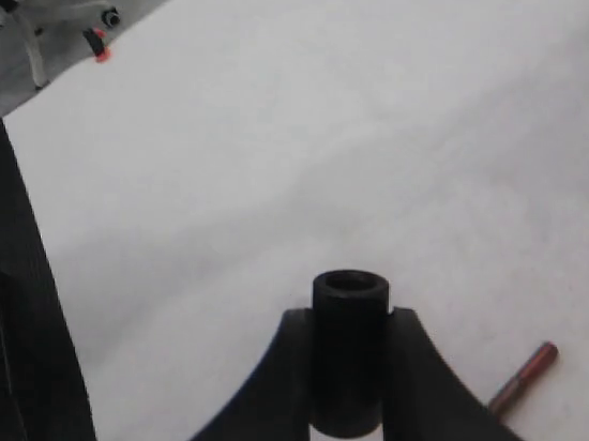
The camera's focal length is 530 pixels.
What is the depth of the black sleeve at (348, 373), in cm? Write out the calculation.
Real span ≈ 3.5 cm
Edge pixels: (347, 438), (351, 270)
Apparent span = √((351 − 347)² + (438 − 270)²) = 168 px
Distance from the camera = focal length × real span ÷ apparent span = 530 × 3.5 ÷ 168 = 11.0 cm
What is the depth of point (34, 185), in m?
0.523
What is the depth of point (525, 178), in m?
0.365
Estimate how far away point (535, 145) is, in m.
0.376
